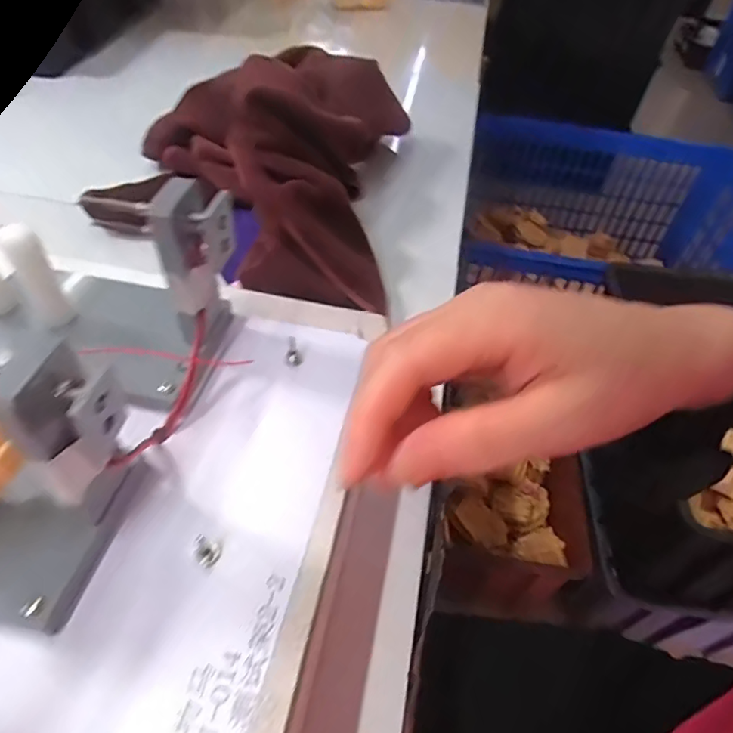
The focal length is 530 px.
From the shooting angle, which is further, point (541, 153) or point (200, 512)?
point (541, 153)

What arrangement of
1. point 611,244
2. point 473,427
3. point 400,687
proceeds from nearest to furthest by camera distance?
point 473,427 → point 400,687 → point 611,244

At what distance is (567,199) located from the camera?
1.513m

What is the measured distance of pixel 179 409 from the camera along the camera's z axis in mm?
243

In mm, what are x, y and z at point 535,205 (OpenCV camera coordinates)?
(492, -468, 1556)

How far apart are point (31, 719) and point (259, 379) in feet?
0.488

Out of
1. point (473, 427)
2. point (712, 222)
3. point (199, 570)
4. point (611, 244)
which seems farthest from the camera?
point (611, 244)

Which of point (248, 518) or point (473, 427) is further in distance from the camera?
point (248, 518)

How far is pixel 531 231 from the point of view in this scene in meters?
1.546

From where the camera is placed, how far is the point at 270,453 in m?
0.234

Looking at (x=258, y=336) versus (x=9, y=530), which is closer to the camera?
(x=9, y=530)

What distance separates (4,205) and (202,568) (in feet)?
1.402

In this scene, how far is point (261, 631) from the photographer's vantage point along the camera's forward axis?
0.608ft

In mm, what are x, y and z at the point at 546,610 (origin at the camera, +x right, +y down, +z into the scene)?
(287, 389, 852)

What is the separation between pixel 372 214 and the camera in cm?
48.0

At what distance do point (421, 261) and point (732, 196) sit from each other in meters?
1.344

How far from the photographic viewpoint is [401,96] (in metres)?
1.026

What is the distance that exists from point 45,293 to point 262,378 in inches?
4.19

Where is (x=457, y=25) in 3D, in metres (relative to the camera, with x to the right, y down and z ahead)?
(0.147, -0.550, 0.860)

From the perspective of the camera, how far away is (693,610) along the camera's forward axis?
794 mm

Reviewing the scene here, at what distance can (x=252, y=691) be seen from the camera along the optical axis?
6.82 inches

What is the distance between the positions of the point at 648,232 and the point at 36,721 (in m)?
1.815

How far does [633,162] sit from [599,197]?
13.1 centimetres
